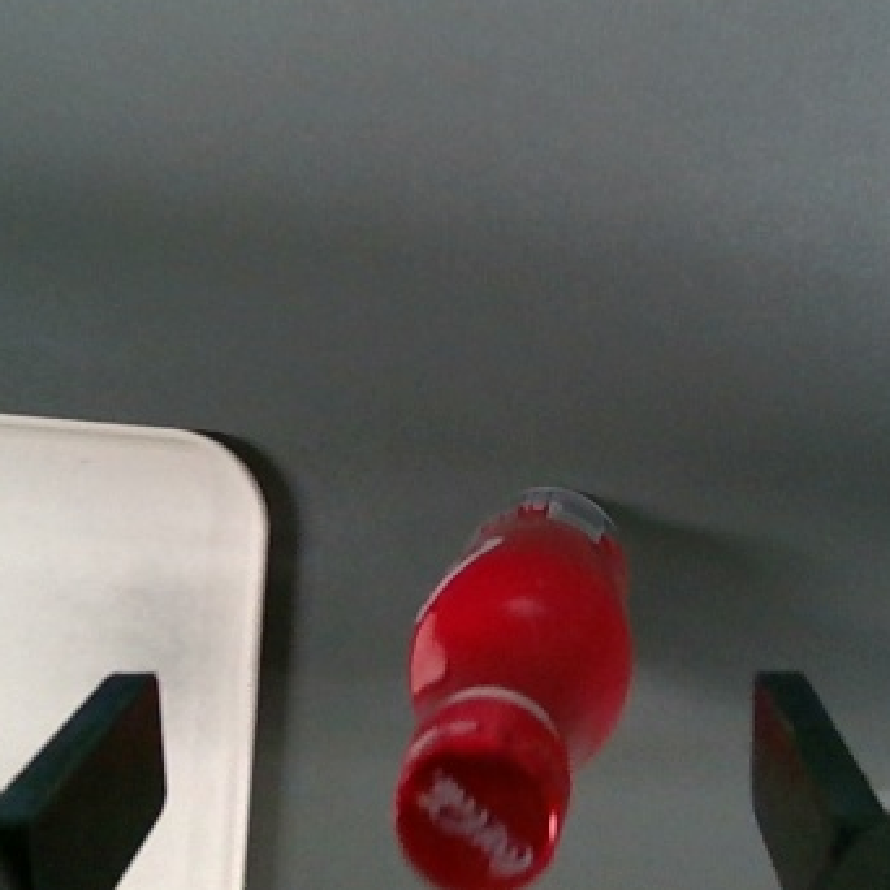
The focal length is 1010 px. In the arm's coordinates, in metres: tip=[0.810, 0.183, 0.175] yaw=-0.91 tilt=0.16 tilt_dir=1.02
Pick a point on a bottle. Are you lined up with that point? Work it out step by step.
Bottle: at (524, 633)
Where the gripper would land: (479, 607)
Gap right in the picture ~ 0.009 m
Gap up in the picture ~ -0.005 m
Picture right, in the arm's axes = (cos(yaw), sin(yaw)) = (cos(-0.91), sin(-0.91)) = (0.614, -0.790)
Picture up, in the arm's axes = (-sin(yaw), cos(yaw)) = (0.790, 0.614)
Move = gap right * picture right + gap up * picture up = 0.009 * (0.614, -0.790) + (-0.005) * (0.790, 0.614) = (0.002, -0.010) m
New position = tip + move = (0.810, 0.183) + (0.002, -0.010) = (0.812, 0.173) m
Length of the move = sqrt(0.002**2 + (-0.010)**2) = 0.010 m
Lined up (within 0.02 m)? 0.010 < 0.02, so yes
